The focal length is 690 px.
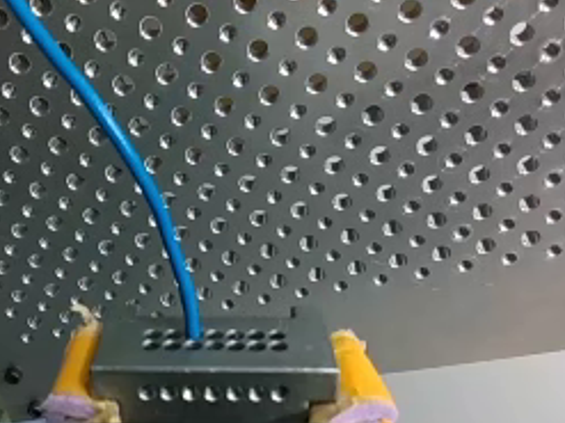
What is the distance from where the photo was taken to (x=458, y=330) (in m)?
0.373

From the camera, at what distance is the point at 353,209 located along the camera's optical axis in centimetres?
33.0

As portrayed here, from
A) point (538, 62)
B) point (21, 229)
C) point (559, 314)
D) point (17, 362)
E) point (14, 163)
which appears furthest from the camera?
point (17, 362)

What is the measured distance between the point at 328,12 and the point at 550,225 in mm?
146

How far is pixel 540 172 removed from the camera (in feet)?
1.050

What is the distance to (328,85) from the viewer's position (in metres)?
0.296

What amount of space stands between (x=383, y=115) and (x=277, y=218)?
69 mm

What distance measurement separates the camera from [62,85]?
295mm

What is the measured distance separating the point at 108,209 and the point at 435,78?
0.160 meters

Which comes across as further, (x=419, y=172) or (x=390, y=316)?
(x=390, y=316)

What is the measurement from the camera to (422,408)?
416 millimetres

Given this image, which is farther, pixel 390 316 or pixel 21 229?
pixel 390 316

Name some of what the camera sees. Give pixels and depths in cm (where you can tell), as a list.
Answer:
- perforated bench [460,129]: 30.8 cm
- blue cable [108,129]
- connector [211,357]

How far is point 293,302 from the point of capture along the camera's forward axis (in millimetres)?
364

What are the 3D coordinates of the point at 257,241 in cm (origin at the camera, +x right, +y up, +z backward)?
(-1.2, -1.5, -34.0)

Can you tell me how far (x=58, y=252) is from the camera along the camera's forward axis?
1.130 ft

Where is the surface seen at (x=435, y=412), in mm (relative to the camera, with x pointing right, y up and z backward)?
(91, -120, -418)

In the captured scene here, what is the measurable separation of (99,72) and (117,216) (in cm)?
7.4
